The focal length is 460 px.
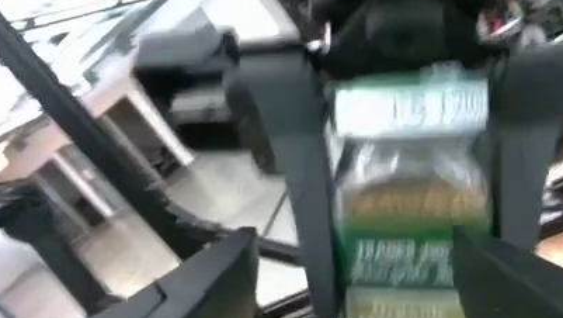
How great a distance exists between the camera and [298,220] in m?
0.127

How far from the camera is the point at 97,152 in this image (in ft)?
1.969

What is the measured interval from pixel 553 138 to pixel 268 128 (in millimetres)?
81

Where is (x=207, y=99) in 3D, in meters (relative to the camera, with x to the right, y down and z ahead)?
(-0.027, -0.022, 0.170)

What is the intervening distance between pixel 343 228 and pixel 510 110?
5.7 cm

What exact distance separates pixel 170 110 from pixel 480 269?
12.6cm

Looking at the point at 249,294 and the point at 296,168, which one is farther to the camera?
the point at 296,168

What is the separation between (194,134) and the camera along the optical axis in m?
0.186

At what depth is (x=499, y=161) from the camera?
0.394 ft

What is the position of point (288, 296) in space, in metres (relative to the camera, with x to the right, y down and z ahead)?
(0.012, 0.217, 0.716)

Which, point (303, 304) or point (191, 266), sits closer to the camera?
point (191, 266)

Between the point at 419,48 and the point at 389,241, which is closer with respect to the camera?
the point at 389,241

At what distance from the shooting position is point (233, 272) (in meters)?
0.083

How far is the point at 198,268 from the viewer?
0.082 m

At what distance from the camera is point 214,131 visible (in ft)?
0.609

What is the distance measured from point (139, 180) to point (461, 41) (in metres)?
0.531

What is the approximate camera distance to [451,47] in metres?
0.143

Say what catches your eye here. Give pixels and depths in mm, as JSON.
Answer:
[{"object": "jar", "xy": [406, 227], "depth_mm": 117}]
